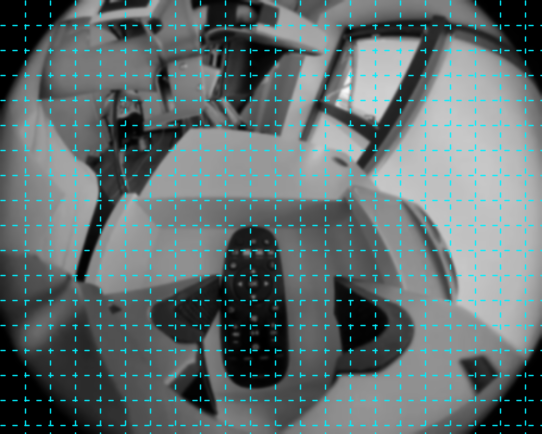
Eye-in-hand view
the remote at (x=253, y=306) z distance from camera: 9 centimetres
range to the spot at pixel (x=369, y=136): 60 centimetres
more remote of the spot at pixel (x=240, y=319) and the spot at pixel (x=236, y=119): The spot at pixel (x=236, y=119)
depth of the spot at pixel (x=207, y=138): 29 centimetres
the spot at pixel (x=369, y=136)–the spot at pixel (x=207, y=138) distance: 88 centimetres
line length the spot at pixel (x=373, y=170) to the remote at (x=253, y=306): 90 centimetres
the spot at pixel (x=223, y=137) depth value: 31 centimetres
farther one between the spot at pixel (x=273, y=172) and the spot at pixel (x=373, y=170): The spot at pixel (x=373, y=170)
